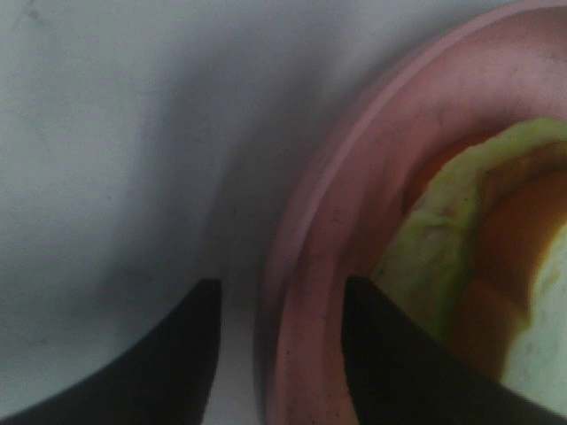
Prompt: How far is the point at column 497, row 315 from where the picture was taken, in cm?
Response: I'd say 12.2 centimeters.

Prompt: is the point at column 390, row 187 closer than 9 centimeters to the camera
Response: No.

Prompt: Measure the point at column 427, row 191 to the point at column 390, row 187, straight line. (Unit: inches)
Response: Best guess: 0.5 inches.

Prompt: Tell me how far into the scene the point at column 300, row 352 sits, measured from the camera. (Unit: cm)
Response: It's roughly 14.2 centimeters from the lens.

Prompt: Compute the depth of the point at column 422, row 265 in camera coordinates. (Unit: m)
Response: Looks like 0.135 meters.

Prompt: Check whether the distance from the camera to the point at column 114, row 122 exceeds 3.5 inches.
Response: Yes.

